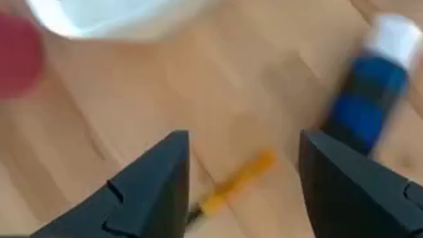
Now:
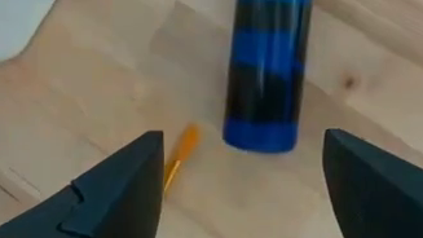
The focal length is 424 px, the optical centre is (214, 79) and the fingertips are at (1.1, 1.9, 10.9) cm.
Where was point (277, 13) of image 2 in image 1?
[374, 92]
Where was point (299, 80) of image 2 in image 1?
[370, 148]
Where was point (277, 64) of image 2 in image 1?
[363, 130]
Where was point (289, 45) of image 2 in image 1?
[374, 119]
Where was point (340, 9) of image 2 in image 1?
[422, 107]
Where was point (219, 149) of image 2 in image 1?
[288, 177]
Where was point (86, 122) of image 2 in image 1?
[182, 117]
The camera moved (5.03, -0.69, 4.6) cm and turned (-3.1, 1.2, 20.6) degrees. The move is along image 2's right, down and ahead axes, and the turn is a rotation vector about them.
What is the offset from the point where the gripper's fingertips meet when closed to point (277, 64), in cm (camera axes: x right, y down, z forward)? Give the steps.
In image 1: (363, 130)
Lens distortion: small
Without the rotation = (363, 130) rotated by (3.1, -1.2, -20.6) degrees = (357, 54)
Disparity in x = 357 - 277 = 80 px
Pixels from centre = 357 - 214 = 143 px
Depth = (focal length × move right - pixels from centre × move ahead) / disparity = (424 × 5.03 - 143 × 4.6) / 80 = (2132.72 - 657.8) / 80 = 1474.92 / 80 = 18.4 cm
Right of the camera = (x - centre x) × depth / focal length = (277 - 214) × 18.4 / 424 = 2.7 cm
Down from the camera = (y - centre y) × depth / focal length = (64 - 79) × 18.4 / 424 = -0.7 cm
Offset = (right, down, depth) - fingertips = (2.7, -0.7, 18.4) - (1.1, 1.9, 10.9) = (1.6, -2.6, 7.5) cm
Between the fingers? no
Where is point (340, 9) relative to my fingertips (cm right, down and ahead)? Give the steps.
In image 1: (422, 107)
Lens distortion: small
Without the rotation = (422, 107) rotated by (3.1, -1.2, -20.6) degrees = (404, 12)
Disparity in x = 404 - 340 = 64 px
Pixels from centre = 404 - 214 = 190 px
Depth = (focal length × move right - pixels from centre × move ahead) / disparity = (424 × 5.03 - 190 × 4.6) / 64 = (2132.72 - 874) / 64 = 1258.72 / 64 = 19.7 cm
Right of the camera = (x - centre x) × depth / focal length = (340 - 214) × 19.7 / 424 = 5.9 cm
Down from the camera = (y - centre y) × depth / focal length = (9 - 79) × 19.7 / 424 = -3.3 cm
Offset = (right, down, depth) - fingertips = (5.9, -3.3, 19.7) - (1.1, 1.9, 10.9) = (4.8, -5.2, 8.8) cm
Between the fingers? no
